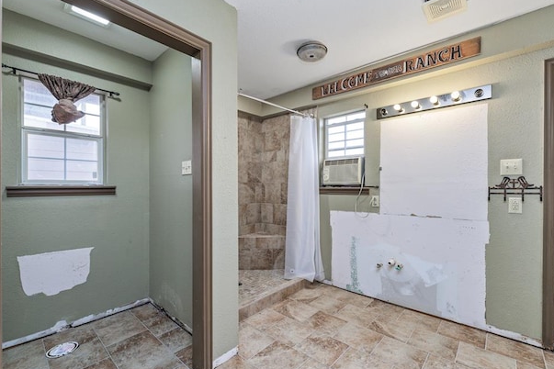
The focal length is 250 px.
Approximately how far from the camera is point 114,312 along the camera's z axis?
2.33 metres

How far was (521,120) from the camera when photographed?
6.09 ft

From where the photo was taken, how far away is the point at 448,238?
84.7 inches

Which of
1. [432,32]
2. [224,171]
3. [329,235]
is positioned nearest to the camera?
[224,171]

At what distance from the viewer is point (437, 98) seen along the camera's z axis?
2.19 m

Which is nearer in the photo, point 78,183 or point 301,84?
point 78,183

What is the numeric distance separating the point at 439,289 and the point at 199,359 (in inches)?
79.5

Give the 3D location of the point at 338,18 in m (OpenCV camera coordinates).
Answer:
(0.45, -1.22, 1.86)

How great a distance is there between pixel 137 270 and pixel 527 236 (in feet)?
10.9

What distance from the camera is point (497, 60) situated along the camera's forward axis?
1.95m

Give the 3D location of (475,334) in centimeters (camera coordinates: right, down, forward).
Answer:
(156, 118, 194)

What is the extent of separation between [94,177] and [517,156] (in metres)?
3.48

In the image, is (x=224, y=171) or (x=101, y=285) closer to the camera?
(x=224, y=171)

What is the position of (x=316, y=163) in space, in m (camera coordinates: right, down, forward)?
(0.47, -0.24, 2.98)

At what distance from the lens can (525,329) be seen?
5.97 ft

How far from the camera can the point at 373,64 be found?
250cm

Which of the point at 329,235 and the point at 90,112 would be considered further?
the point at 329,235

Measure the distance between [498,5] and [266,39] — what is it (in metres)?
1.63

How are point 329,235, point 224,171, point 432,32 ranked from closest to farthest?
1. point 224,171
2. point 432,32
3. point 329,235

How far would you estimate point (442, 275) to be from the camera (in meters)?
2.18

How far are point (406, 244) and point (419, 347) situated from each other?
0.87 meters

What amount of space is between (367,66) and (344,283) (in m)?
2.32

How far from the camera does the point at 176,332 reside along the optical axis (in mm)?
2033
